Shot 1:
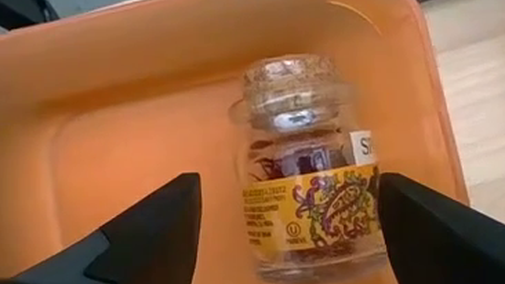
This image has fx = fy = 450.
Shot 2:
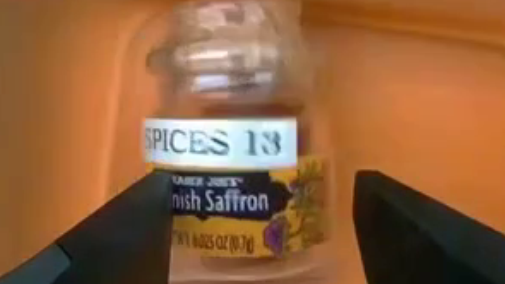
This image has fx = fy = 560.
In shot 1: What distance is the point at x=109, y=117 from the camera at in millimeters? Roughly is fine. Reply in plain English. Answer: The range from the camera to the point at x=109, y=117 is 162 millimeters.
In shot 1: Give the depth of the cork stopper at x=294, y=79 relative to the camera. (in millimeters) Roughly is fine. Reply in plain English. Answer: The range from the camera to the cork stopper at x=294, y=79 is 119 millimeters.
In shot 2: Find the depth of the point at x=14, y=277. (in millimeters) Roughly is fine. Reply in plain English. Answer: Judging by eye, the point at x=14, y=277 is 64 millimeters from the camera.
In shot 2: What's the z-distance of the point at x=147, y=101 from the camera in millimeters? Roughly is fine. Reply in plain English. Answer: The depth of the point at x=147, y=101 is 149 millimeters.
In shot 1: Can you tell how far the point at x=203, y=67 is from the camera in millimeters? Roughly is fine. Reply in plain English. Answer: The point at x=203, y=67 sits 148 millimeters from the camera.
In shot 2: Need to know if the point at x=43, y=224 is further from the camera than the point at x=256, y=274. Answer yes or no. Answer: yes
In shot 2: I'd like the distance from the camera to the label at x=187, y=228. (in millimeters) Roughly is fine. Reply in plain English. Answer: Seen from the camera, the label at x=187, y=228 lies at a depth of 110 millimeters.
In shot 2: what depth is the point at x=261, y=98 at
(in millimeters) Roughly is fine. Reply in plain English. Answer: Judging by eye, the point at x=261, y=98 is 114 millimeters from the camera.
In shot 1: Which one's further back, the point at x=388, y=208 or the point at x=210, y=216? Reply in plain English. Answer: Between the point at x=388, y=208 and the point at x=210, y=216, the one lying at greater depth is the point at x=210, y=216.
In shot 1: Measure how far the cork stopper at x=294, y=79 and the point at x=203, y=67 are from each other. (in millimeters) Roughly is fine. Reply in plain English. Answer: The straight-line distance between the cork stopper at x=294, y=79 and the point at x=203, y=67 is 41 millimeters.
